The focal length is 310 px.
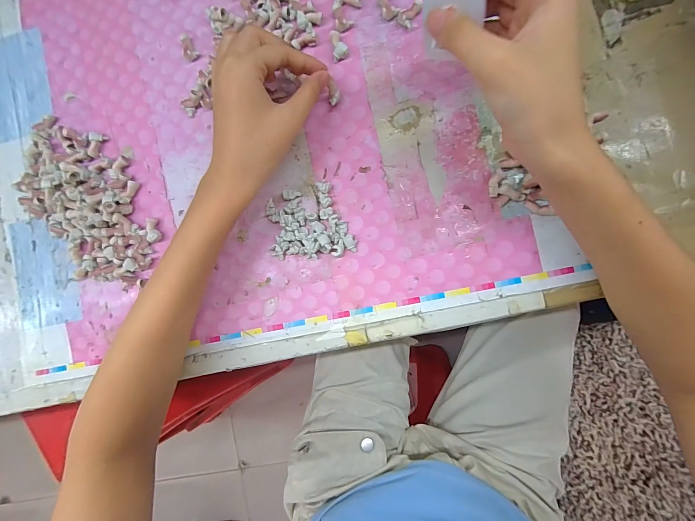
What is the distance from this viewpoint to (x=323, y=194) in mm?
267

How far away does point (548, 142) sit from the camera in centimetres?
16.8

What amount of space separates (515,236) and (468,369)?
308 millimetres

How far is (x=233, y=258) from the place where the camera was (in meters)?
0.281

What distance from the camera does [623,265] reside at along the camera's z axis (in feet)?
0.636

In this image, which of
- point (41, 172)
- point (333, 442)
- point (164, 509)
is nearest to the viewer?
point (41, 172)

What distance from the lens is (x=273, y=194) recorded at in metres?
0.279

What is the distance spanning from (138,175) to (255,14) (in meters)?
0.183

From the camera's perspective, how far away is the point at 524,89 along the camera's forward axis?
0.159 m

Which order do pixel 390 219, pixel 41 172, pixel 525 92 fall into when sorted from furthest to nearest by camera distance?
1. pixel 41 172
2. pixel 390 219
3. pixel 525 92

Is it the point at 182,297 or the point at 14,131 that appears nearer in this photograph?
the point at 182,297

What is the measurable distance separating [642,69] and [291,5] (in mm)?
288

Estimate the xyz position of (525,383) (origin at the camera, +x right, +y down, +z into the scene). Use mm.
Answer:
(242, 167, 426)

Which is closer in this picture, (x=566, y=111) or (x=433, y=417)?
(x=566, y=111)

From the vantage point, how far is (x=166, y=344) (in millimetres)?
236

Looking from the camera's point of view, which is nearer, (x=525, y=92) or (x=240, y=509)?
(x=525, y=92)

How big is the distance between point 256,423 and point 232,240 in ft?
3.393

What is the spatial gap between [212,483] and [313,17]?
138.4 centimetres

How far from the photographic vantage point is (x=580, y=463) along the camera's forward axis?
598mm

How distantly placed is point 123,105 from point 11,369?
286 millimetres

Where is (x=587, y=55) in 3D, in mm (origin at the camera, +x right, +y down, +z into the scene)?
(188, -160, 245)

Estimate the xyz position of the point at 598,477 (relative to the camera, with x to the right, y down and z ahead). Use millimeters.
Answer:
(483, 418, 605)

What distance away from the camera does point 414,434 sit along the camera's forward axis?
0.458m
